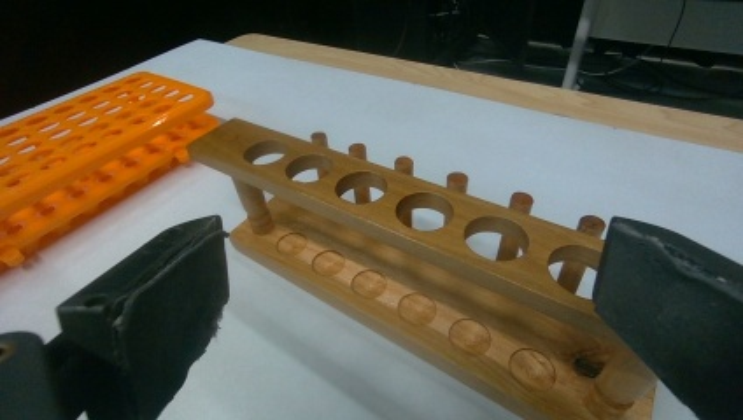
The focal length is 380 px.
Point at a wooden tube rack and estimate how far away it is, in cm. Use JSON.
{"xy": [475, 310], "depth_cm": 19.6}
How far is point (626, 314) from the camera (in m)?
0.08
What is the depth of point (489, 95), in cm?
43.5
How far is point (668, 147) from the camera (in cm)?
30.4
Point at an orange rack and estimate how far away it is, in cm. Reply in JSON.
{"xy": [86, 151], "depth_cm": 29.1}
